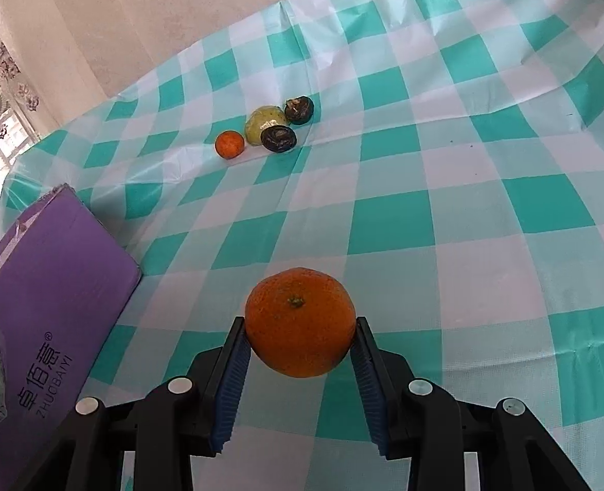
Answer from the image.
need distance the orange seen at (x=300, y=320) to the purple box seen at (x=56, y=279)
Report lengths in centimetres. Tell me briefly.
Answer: 21.9 cm
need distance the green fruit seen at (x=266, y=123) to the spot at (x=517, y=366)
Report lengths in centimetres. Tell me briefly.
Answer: 37.4 cm
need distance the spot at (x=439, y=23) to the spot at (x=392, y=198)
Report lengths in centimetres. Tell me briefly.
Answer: 28.0 cm
